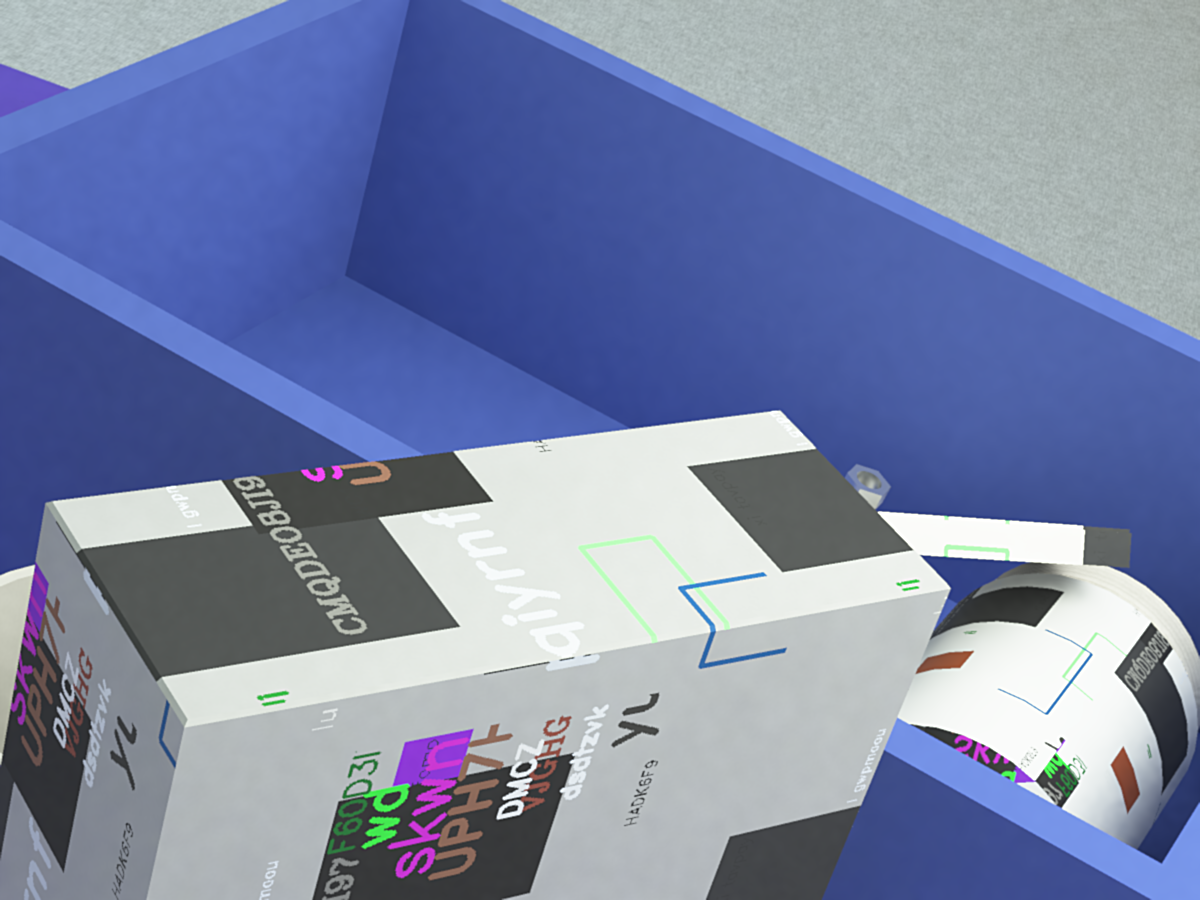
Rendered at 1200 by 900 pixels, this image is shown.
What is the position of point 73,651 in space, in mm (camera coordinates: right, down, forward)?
(-88, 34, 433)

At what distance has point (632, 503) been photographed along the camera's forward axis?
480 mm

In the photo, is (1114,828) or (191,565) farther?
(1114,828)

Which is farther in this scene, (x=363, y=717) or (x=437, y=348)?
(x=437, y=348)

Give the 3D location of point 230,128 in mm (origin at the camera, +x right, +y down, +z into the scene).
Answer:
(-114, -99, 797)

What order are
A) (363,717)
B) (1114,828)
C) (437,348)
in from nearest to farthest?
(363,717) → (1114,828) → (437,348)

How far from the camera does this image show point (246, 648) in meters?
0.417

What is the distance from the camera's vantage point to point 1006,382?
31.78 inches

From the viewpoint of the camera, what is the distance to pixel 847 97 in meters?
3.555

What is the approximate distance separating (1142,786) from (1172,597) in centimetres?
13.5

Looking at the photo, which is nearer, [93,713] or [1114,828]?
[93,713]

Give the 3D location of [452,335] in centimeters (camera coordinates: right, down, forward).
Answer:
(-5.2, -4.0, 90.5)

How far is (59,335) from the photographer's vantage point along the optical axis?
0.652 m

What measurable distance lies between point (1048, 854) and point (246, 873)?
21.0 centimetres

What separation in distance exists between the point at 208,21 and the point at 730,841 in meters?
2.860

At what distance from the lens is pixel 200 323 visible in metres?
0.840

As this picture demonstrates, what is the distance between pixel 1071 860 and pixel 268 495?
21.1 centimetres

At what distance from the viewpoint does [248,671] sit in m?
0.412

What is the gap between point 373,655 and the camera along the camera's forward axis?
1.390 ft

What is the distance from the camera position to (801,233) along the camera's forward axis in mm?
823

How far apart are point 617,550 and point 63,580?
0.099 metres

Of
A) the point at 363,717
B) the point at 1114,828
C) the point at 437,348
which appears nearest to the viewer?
the point at 363,717

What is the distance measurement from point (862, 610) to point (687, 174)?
1.246 ft
